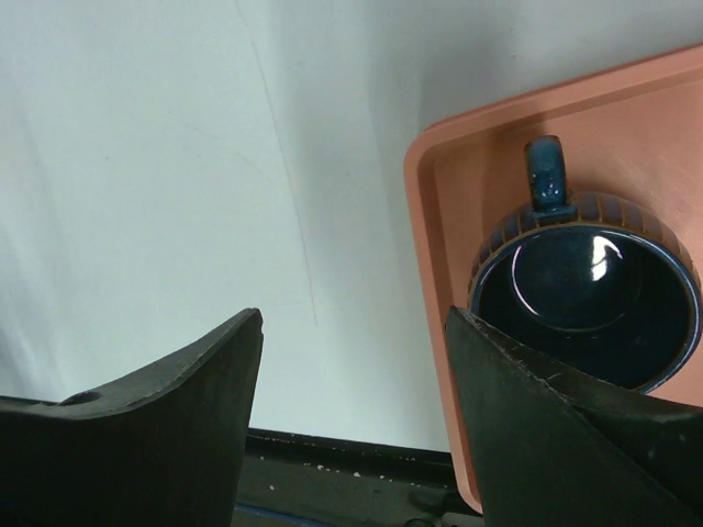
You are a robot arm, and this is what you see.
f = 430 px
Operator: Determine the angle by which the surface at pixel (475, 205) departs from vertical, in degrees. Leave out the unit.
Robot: 85
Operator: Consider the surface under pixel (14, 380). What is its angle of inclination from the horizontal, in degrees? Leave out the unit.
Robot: 0
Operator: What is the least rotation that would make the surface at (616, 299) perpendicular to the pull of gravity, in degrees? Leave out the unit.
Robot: 29
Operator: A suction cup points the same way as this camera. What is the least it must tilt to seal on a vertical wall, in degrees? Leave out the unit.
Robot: 61
